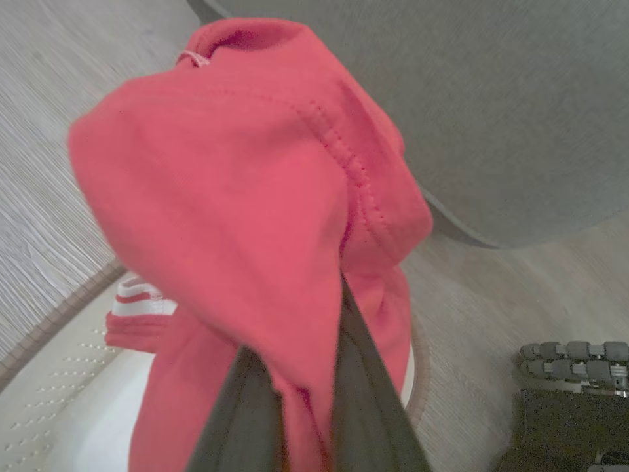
[INFO] additional distance the point at (x=154, y=37) beyond the point at (x=74, y=403) (cm): 18.7
[INFO] distance from camera to the point at (x=519, y=295) (cm): 50.3
[INFO] camera range to the point at (x=580, y=439) (cm): 33.1
[INFO] the point at (x=610, y=269) depth (cm): 59.4
[INFO] estimated depth of the point at (x=612, y=228) (cm): 63.7
[INFO] the point at (x=164, y=46) depth (cm): 44.3
[INFO] Euclidean distance the point at (x=519, y=295) to the point at (x=580, y=439) (cm): 21.5
